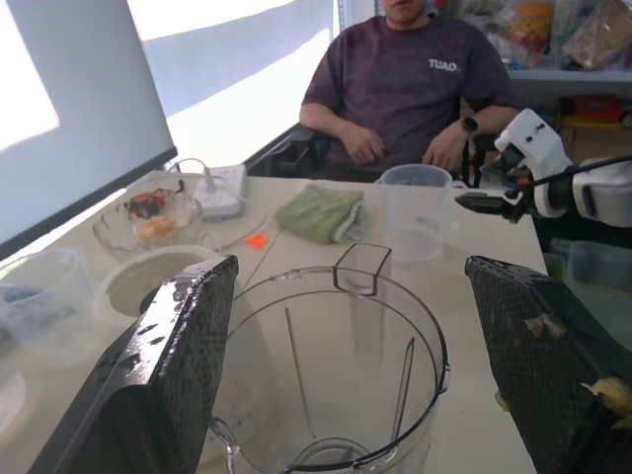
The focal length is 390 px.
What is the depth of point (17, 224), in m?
0.75
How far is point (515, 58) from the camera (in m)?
1.42
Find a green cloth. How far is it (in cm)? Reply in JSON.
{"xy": [317, 212], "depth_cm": 63.4}
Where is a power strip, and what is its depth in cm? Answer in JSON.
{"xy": [220, 201], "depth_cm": 68.7}
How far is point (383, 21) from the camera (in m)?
1.11
